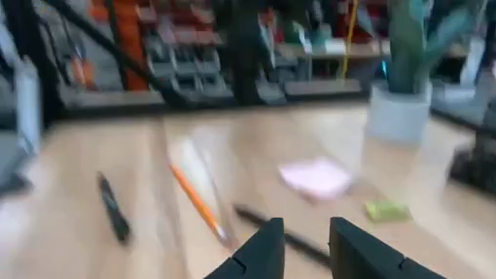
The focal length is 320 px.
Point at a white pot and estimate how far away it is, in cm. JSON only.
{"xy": [400, 111], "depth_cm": 50.2}
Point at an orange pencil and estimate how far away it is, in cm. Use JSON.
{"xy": [198, 203], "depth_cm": 34.1}
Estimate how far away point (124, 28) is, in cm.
214.7
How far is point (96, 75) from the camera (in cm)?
237.6
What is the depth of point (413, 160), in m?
0.464
